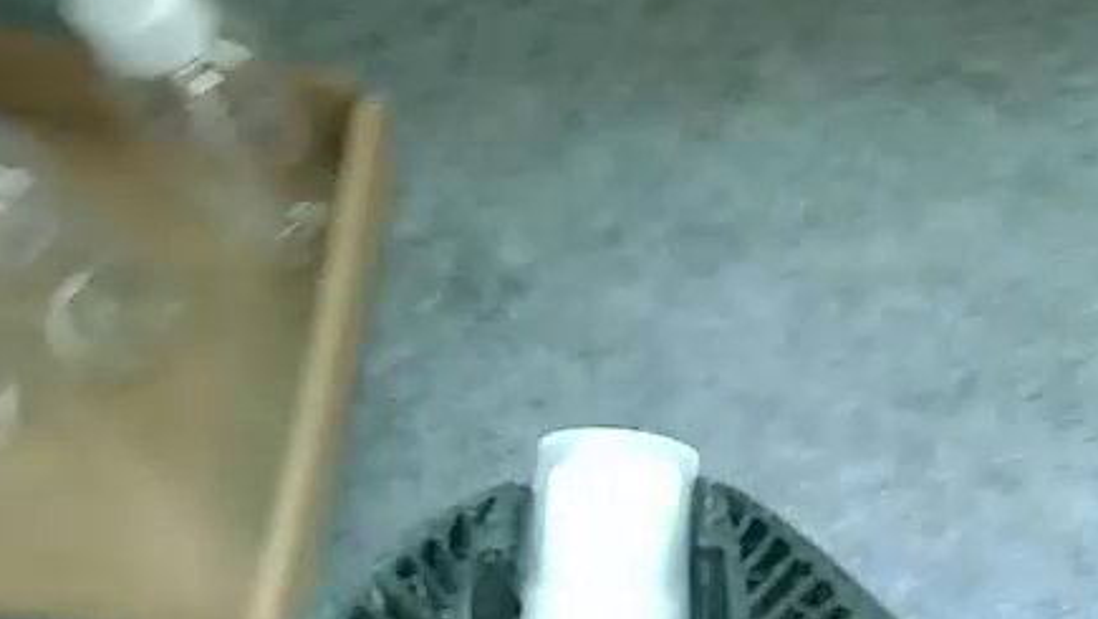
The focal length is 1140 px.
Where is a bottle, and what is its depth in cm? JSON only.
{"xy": [193, 77], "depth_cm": 24.8}
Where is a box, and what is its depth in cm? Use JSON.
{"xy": [152, 506], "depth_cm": 31.4}
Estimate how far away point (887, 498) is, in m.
0.331
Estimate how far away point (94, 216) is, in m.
0.340
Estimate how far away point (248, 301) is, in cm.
33.5
